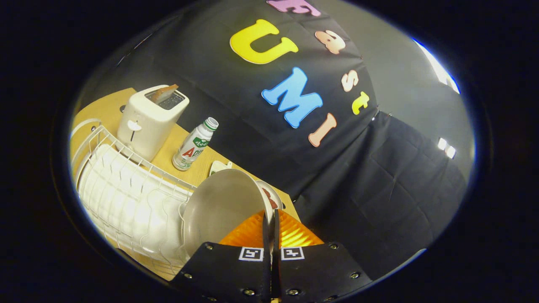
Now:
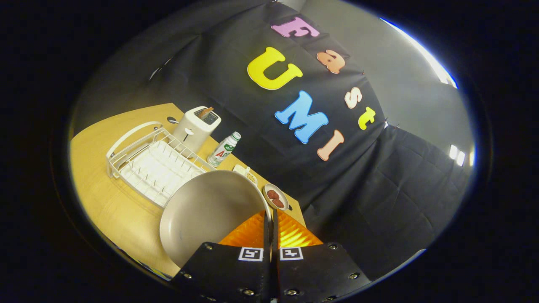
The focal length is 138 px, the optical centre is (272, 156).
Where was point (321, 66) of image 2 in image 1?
[319, 44]
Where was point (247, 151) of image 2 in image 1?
[226, 139]
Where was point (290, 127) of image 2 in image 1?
[280, 108]
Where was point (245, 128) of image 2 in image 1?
[223, 111]
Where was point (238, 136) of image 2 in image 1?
[214, 124]
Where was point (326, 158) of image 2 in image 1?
[317, 144]
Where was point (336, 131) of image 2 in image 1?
[329, 115]
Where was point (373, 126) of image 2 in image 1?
[366, 111]
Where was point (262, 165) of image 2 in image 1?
[246, 155]
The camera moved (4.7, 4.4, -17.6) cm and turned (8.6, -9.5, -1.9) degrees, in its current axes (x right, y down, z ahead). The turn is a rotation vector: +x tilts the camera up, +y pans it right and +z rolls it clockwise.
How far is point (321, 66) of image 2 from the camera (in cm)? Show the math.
Match in image 1: (319, 44)
Lens distortion: too large to triangulate
Depth ≈ 76.1 cm
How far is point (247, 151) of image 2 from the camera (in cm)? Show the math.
Match in image 1: (226, 139)
Lens distortion: small
With the camera's turn undone = (226, 139) rotated by (-8.6, 9.5, 1.9) degrees = (251, 159)
Parallax in y = 159 − 151 = 8 px, too small to triangulate
Depth ≈ 93.2 cm
